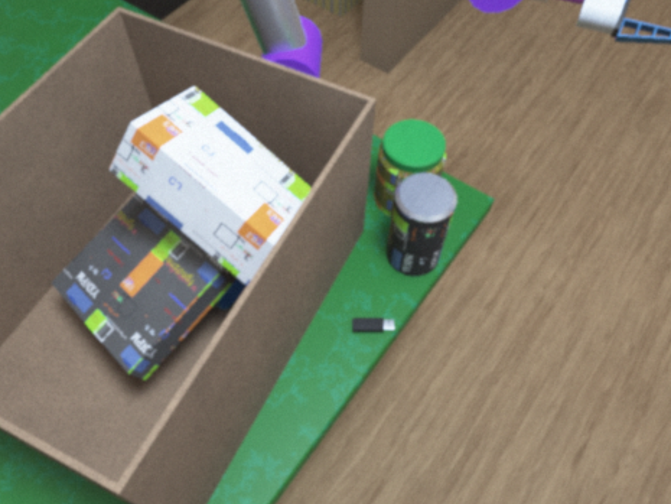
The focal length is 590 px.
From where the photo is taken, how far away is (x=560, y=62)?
1.97m

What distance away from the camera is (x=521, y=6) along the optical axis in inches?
83.55

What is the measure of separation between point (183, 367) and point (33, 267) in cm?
20.2

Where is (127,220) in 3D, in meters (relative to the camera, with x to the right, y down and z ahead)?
(-0.222, -0.034, 0.635)

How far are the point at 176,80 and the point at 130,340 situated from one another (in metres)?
0.30

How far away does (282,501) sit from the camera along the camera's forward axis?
1.22m

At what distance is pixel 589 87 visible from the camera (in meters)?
1.91

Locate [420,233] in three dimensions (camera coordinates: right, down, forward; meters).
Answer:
(0.091, -0.020, 0.637)

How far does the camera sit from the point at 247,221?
0.49 meters

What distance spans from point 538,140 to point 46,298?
148.9cm

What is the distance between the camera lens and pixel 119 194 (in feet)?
2.47

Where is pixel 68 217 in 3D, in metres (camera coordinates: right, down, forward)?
(-0.306, -0.039, 0.682)

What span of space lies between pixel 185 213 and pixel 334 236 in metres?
0.17

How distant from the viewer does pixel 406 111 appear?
72.20 inches

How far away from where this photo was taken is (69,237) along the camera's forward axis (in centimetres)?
69.8

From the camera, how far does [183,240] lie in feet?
1.97

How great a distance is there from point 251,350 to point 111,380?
0.713 ft
